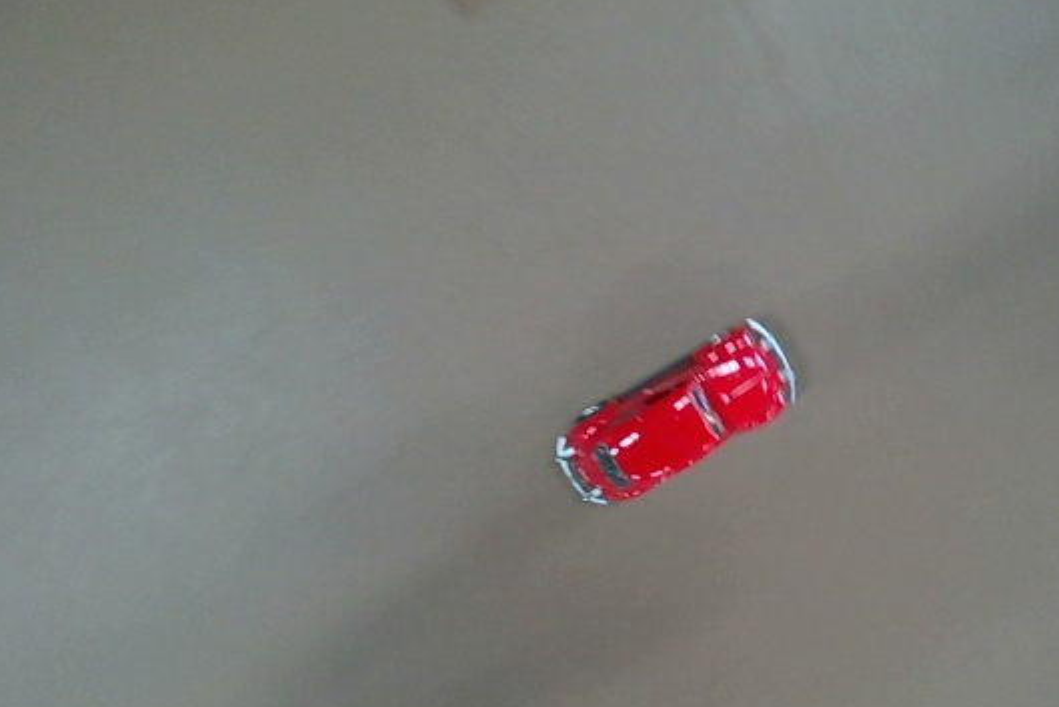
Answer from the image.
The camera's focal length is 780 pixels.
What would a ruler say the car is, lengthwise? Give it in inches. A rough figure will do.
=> 5
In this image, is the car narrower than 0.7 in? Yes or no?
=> No
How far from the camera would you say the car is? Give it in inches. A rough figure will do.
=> 14
